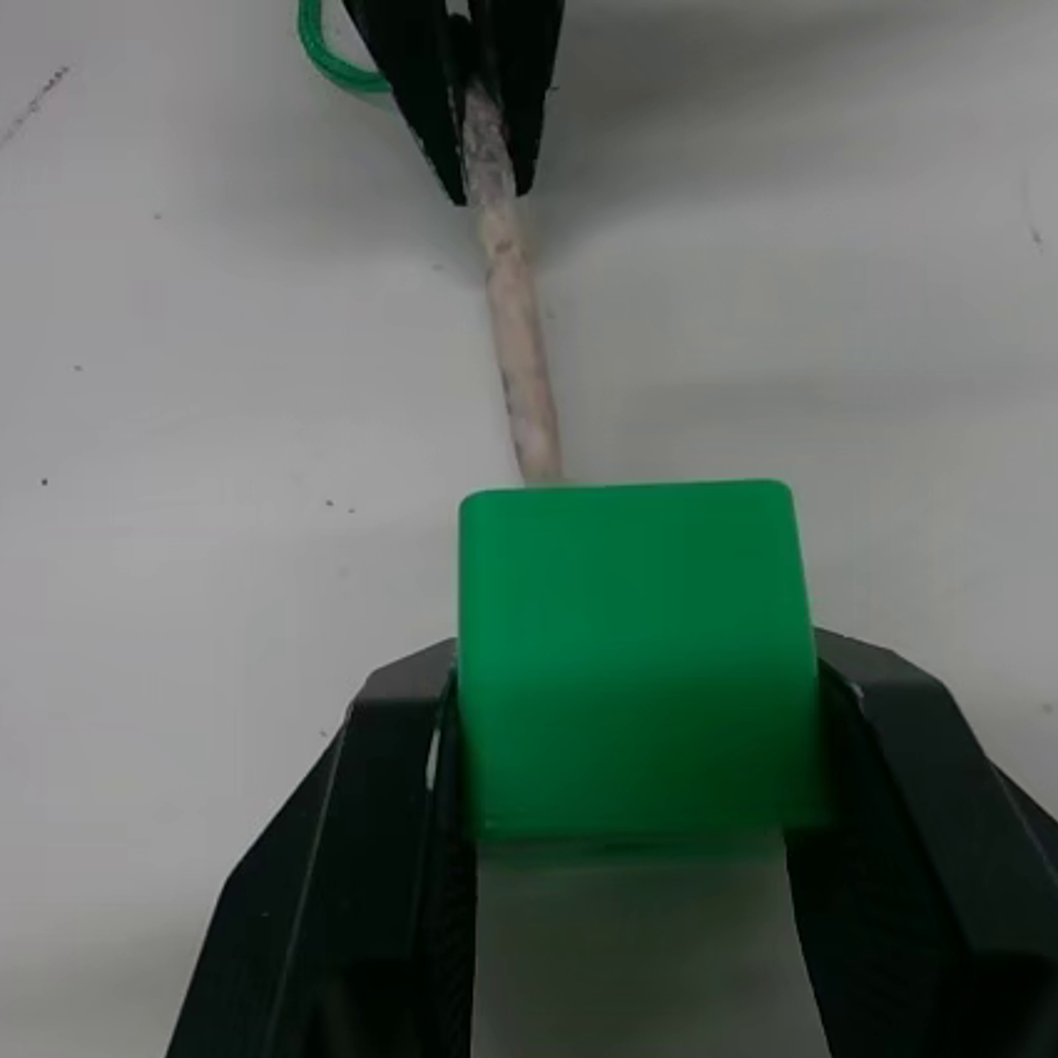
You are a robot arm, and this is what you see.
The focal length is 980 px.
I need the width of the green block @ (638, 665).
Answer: 2.7 cm
